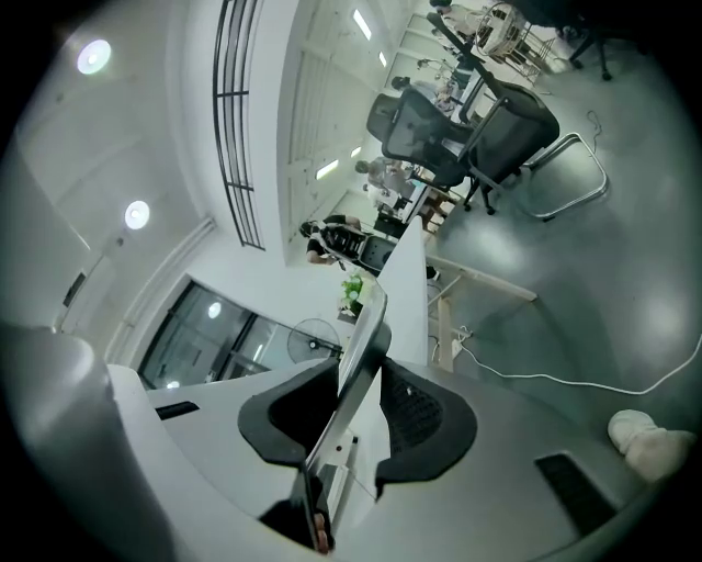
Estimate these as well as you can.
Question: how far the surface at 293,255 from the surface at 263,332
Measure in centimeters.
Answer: Roughly 185.4 cm.

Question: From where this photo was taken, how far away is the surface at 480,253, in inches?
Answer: 43.9 in.

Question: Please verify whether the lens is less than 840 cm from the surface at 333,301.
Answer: Yes

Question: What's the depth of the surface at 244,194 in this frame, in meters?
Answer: It's roughly 2.463 m from the lens.

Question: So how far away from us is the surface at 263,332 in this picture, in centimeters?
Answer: About 298.4 cm.

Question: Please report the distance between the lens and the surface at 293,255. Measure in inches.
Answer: I'd say 148.8 in.

